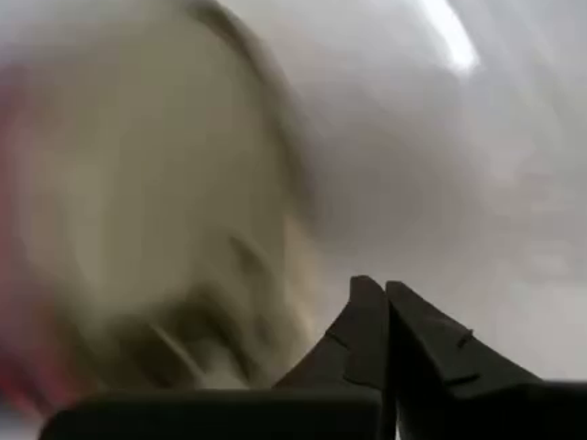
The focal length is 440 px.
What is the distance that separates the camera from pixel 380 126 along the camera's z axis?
13.1 centimetres

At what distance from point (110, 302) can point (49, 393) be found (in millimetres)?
42

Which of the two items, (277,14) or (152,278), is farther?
(152,278)

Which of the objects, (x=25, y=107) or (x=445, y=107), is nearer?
(x=445, y=107)

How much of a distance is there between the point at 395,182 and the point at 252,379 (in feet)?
0.29

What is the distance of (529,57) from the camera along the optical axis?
116 millimetres

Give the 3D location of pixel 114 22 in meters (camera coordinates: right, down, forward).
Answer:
(-0.056, -0.063, 0.147)

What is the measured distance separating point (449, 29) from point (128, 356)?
15.0cm

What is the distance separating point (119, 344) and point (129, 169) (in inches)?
2.41

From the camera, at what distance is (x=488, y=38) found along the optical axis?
118 millimetres

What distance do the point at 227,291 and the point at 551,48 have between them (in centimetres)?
12.7

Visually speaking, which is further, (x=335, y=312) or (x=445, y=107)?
(x=335, y=312)

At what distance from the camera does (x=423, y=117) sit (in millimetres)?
126

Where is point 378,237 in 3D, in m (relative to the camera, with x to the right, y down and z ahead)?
(0.028, 0.006, 0.139)

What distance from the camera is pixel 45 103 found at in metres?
0.16

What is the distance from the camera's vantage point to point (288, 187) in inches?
5.79

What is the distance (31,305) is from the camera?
16.6 centimetres

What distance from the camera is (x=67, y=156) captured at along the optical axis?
0.518 feet

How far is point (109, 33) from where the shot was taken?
148 millimetres

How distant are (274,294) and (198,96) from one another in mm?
72

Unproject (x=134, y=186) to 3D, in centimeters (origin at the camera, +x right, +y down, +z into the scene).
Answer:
(-5.3, -1.1, 15.6)
